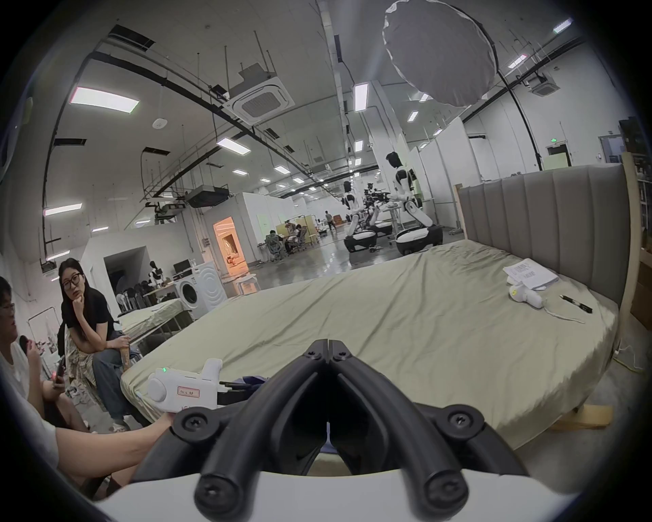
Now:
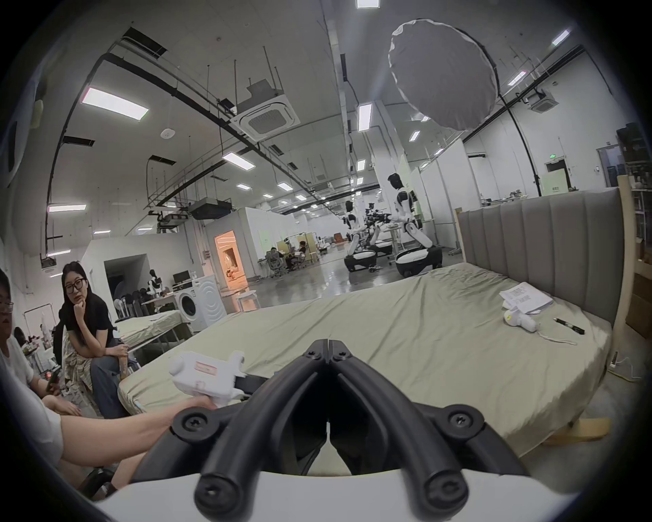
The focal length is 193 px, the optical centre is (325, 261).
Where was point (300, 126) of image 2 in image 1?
[295, 108]
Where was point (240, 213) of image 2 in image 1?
[237, 199]
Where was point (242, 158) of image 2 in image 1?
[237, 143]
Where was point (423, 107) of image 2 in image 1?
[420, 83]
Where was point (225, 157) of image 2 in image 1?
[220, 143]
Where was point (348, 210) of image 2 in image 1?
[347, 191]
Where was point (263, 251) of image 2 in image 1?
[262, 235]
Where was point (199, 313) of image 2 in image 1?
[200, 300]
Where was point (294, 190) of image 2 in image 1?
[291, 173]
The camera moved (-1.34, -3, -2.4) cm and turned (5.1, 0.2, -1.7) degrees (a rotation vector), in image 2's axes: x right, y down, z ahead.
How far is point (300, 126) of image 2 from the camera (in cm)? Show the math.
Match in image 1: (295, 108)
Lens distortion: too large to triangulate
Estimated depth ≈ 603.0 cm
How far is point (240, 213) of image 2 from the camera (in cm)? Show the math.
Match in image 1: (237, 199)
Lens distortion: too large to triangulate
Estimated depth ≈ 759.7 cm
